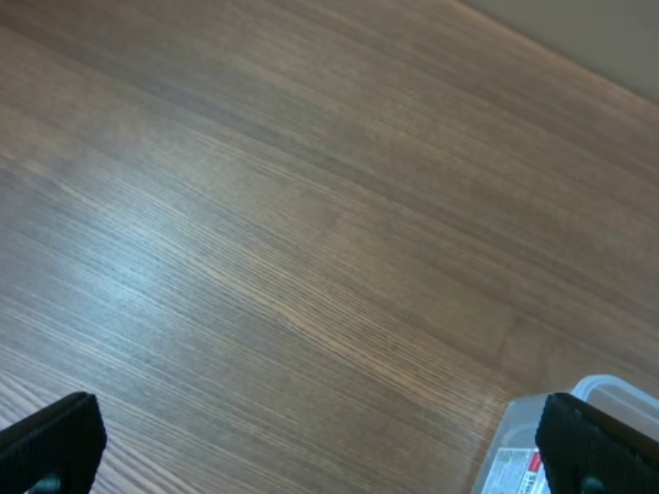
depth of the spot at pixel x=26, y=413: 29.8 cm.
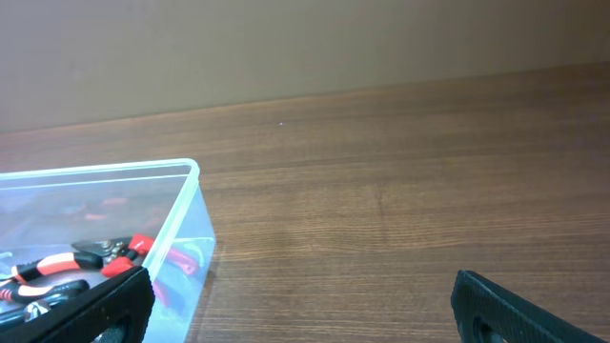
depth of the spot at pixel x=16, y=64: 58.5 cm.
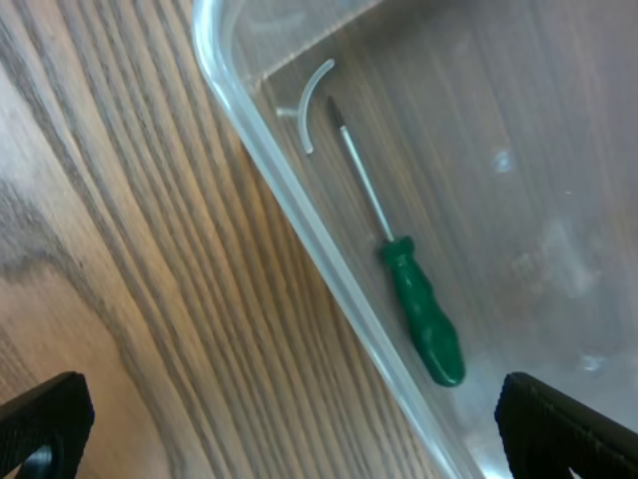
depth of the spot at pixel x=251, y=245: 19.2 cm.
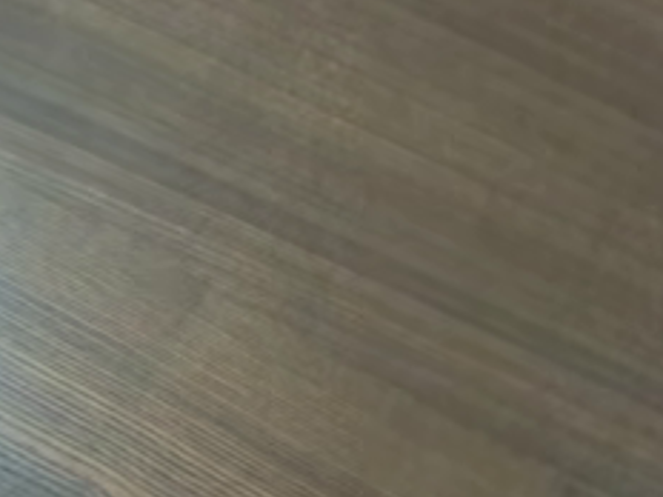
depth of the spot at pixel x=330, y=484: 35.3 cm.
